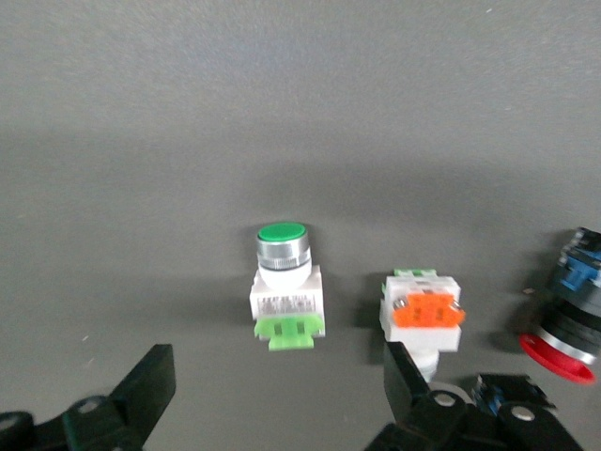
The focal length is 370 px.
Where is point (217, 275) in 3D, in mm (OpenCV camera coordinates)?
(-50, 27, 211)

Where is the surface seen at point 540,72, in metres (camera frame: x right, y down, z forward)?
(0.114, -0.075, 0.173)

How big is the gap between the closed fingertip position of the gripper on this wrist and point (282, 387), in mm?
86

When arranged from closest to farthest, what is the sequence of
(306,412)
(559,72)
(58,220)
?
(559,72) < (58,220) < (306,412)

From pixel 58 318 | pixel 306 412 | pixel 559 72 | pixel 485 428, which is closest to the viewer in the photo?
pixel 485 428

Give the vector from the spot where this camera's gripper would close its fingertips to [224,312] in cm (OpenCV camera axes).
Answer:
(-3.7, -1.2, 5.5)

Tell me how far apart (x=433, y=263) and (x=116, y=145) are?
7.19 inches

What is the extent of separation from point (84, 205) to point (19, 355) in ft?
0.390

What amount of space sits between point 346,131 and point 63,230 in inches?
6.51

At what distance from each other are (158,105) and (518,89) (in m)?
0.177

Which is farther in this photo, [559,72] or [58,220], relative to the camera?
[58,220]

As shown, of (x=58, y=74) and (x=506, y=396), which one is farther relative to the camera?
(x=506, y=396)

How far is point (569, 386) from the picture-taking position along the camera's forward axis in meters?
0.237

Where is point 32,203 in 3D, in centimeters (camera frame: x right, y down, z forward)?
(-14.8, -1.4, 19.7)

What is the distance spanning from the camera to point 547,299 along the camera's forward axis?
215 mm

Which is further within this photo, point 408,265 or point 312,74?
point 408,265

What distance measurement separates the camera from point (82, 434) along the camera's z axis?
9.1 centimetres

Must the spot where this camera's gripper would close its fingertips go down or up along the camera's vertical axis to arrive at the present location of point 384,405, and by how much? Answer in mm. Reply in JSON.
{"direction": "down", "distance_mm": 56}

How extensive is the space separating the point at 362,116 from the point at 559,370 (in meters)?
0.172

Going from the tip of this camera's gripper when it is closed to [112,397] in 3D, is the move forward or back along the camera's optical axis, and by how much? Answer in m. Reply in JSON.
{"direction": "back", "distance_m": 0.049}

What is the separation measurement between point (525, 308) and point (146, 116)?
239 mm

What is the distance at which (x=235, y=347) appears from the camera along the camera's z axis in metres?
0.228

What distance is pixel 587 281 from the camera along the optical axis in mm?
184

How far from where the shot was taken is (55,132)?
18.4cm

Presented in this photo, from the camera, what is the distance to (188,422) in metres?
0.251

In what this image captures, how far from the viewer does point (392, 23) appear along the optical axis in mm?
166

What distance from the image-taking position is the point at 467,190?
19.2cm
